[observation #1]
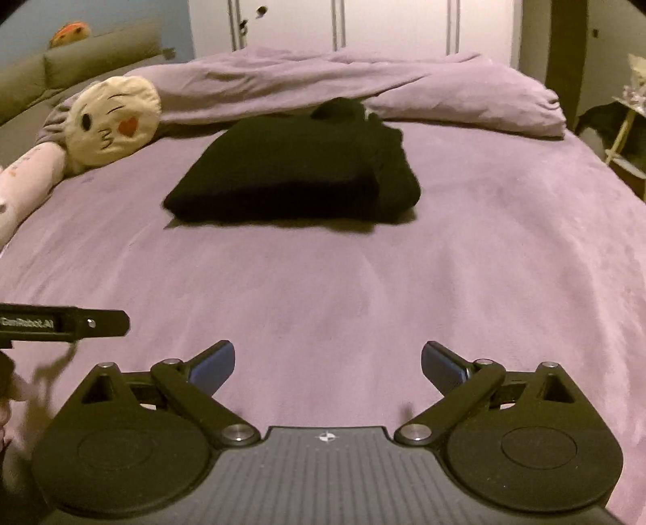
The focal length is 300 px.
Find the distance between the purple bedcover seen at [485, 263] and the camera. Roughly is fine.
10 inches
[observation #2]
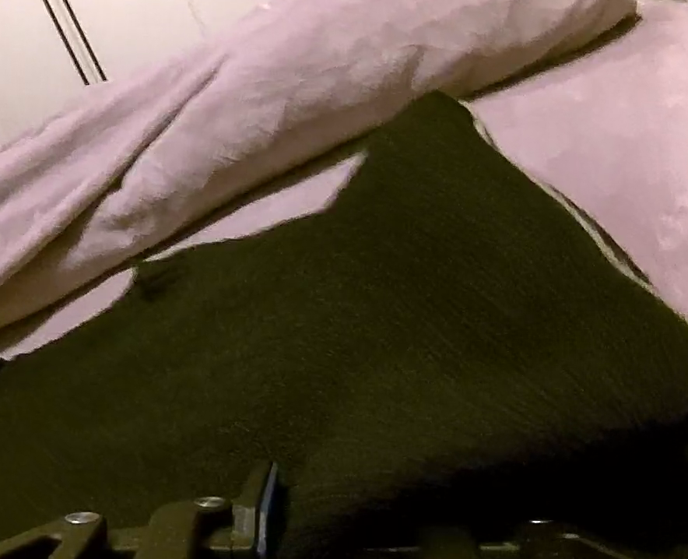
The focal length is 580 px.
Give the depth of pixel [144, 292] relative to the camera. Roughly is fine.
13 inches
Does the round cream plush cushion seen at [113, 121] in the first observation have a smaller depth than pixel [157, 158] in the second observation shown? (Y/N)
N
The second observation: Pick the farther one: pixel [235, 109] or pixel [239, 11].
pixel [239, 11]
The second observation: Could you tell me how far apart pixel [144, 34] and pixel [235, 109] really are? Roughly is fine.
62 inches
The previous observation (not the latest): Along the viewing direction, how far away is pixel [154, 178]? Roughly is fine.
19 inches
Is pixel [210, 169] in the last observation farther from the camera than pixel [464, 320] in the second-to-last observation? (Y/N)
Y
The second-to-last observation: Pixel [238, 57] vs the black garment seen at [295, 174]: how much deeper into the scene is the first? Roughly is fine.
12 inches
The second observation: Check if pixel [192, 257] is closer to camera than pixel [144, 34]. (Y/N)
Y
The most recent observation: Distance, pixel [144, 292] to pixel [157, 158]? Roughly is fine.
6 inches
